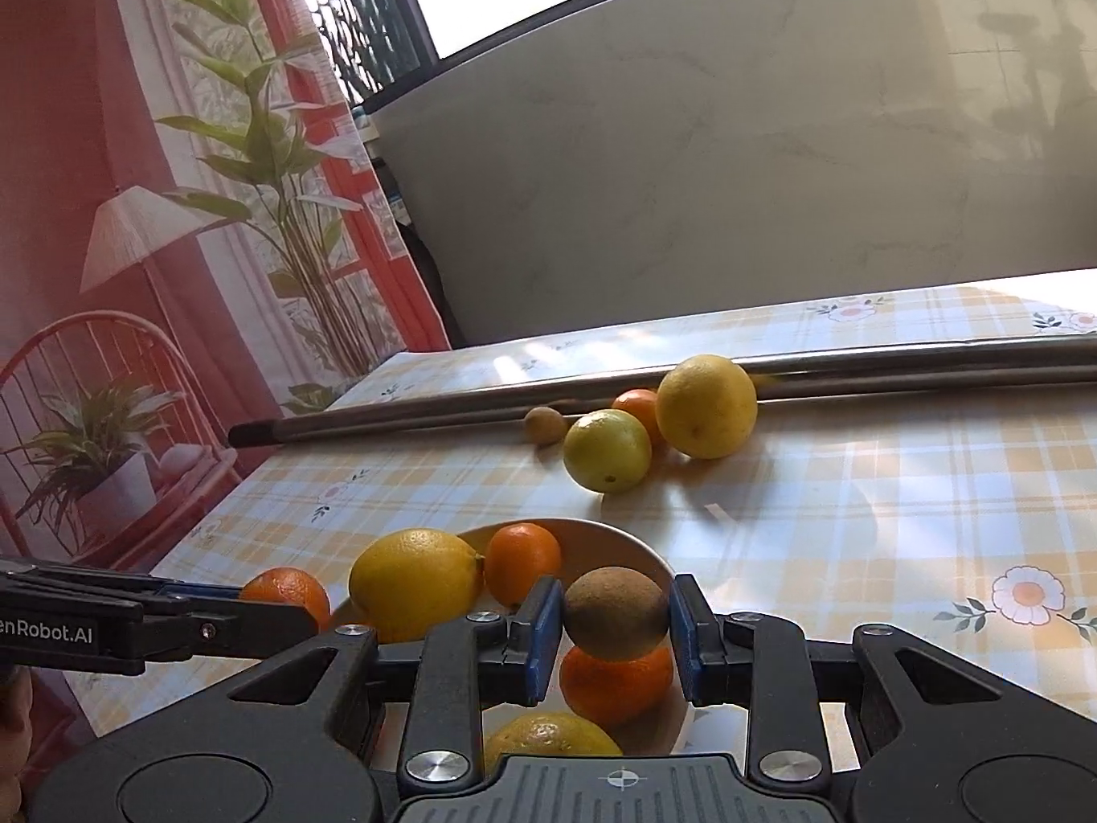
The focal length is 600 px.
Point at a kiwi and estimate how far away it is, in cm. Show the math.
Location: (613, 608)
Opposite edges: (616, 567), (616, 660)
Span in pixels = 660 − 567 = 93 px
Actual span ≈ 2.2 cm
Depth = focal length × actual span / span in pixels = 600 × 2.2 / 93 = 14.2 cm
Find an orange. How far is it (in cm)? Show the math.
Location: (524, 554)
Opposite edges: (486, 586), (550, 532)
Span in pixels = √((550 − 486)² + (586 − 532)²) = 84 px
Actual span ≈ 3.8 cm
Depth = focal length × actual span / span in pixels = 600 × 3.8 / 84 = 27.1 cm
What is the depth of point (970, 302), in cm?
39.9
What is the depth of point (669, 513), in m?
0.310
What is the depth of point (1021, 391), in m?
0.285
